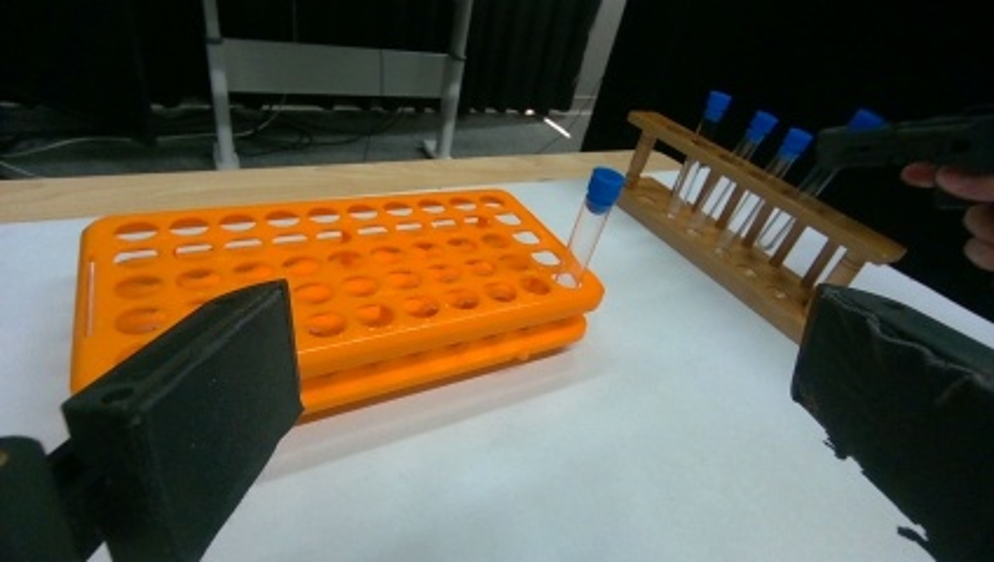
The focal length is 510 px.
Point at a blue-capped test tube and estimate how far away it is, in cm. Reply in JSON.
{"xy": [606, 181], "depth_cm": 24.3}
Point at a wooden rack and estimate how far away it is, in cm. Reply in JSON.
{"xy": [751, 270], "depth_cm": 41.8}
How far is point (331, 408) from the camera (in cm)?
24.7
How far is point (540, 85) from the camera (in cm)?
264.0
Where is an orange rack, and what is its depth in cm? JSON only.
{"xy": [430, 300], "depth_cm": 25.2}
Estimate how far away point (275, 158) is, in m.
1.740
